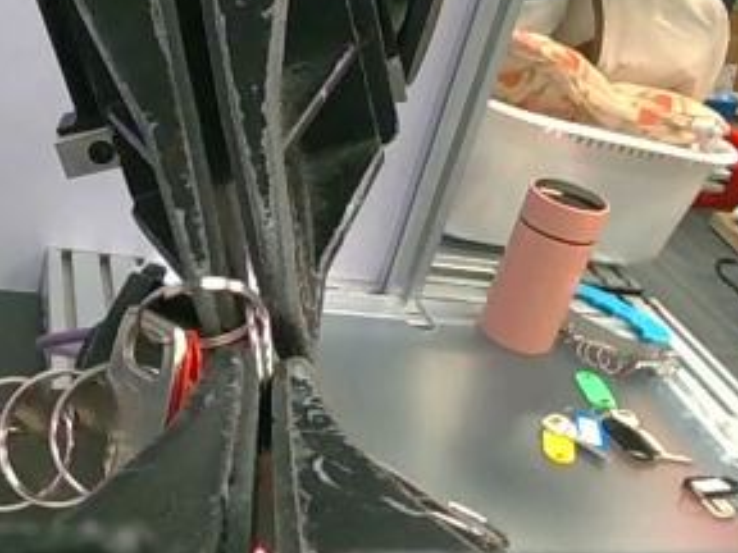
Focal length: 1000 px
<question>What's the z-distance of the pink tumbler at (557, 226) from the camera?</question>
<answer>0.772 m or so.</answer>
<question>Do you know how wide the pink tumbler at (557, 226) is?</question>
<answer>I'd say 0.060 m.</answer>
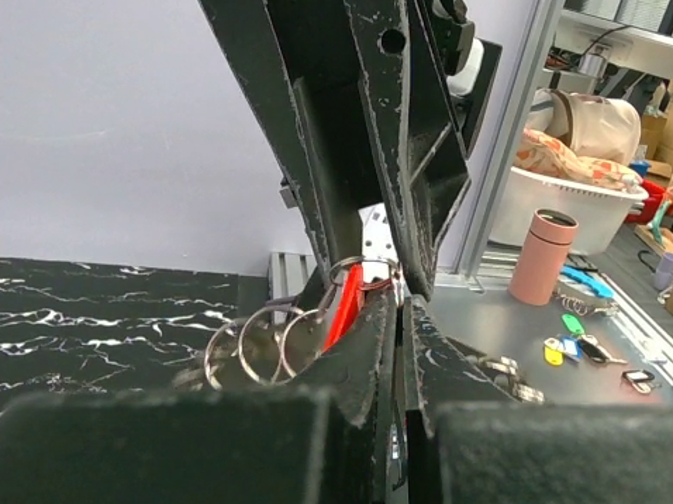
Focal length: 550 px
<question>What's the z-distance of the pink tumbler at (546, 244) from the camera?</question>
<answer>0.785 m or so.</answer>
